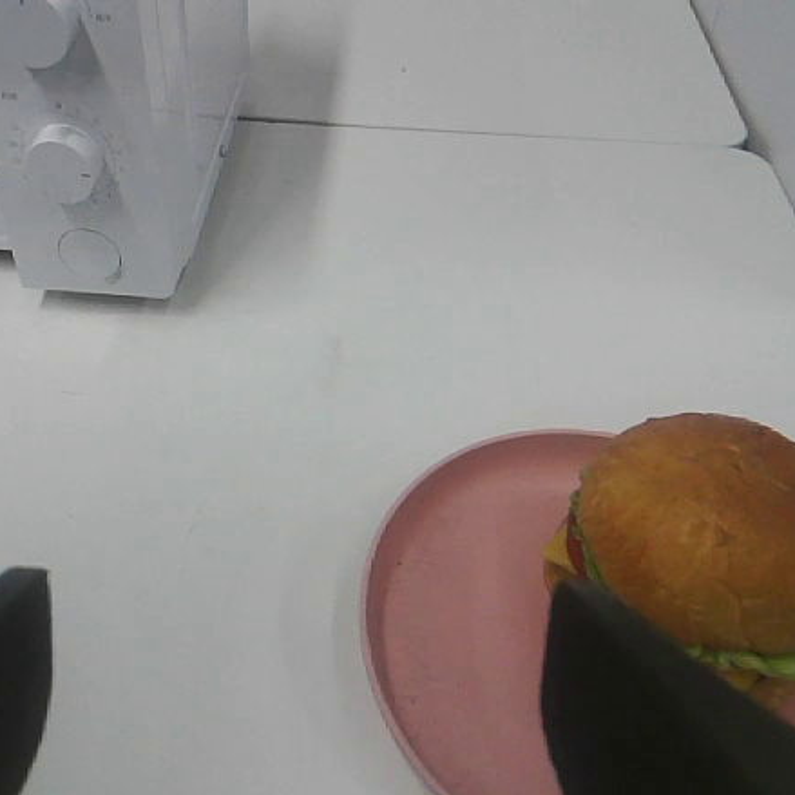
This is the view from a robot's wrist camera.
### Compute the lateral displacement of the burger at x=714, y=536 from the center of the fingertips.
Right by 5.3 in

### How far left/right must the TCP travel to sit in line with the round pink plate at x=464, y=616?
Right by 2.7 in

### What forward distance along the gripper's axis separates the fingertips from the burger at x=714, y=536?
6.1 in

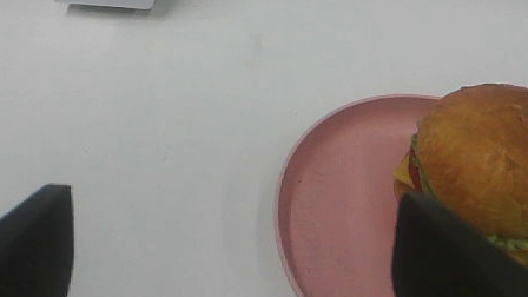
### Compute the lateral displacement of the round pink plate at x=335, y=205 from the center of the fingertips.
Right by 2.6 in

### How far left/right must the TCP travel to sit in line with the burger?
Right by 5.3 in

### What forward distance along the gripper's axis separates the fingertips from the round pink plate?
8.8 in

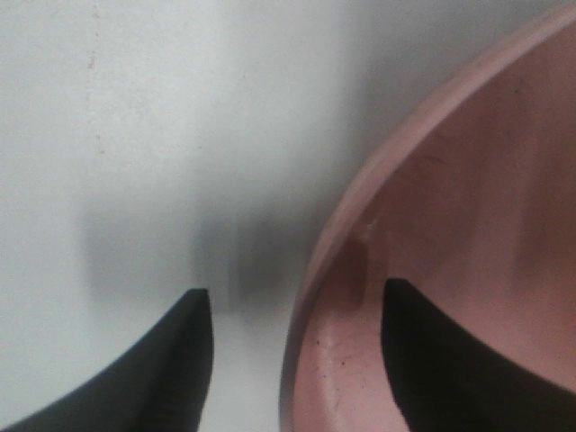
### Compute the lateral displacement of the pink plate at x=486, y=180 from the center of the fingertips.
Right by 2.1 in

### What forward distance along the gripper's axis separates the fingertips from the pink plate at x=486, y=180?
0.4 in

